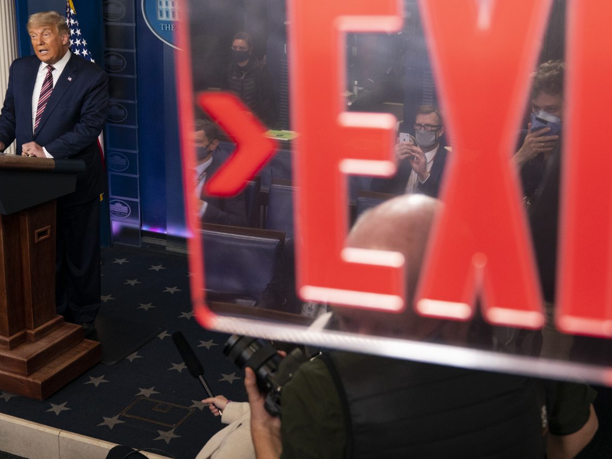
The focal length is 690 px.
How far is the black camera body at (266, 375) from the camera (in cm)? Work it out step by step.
Edge pixels: (225, 343), (292, 375)
Physical span: about 13.8 cm
Span in the image = sqrt((292 - 225)^2 + (375 - 343)^2) = 74 px
Depth = focal length * physical span / span in the image = 690 * 13.8 / 74 = 128.7 cm
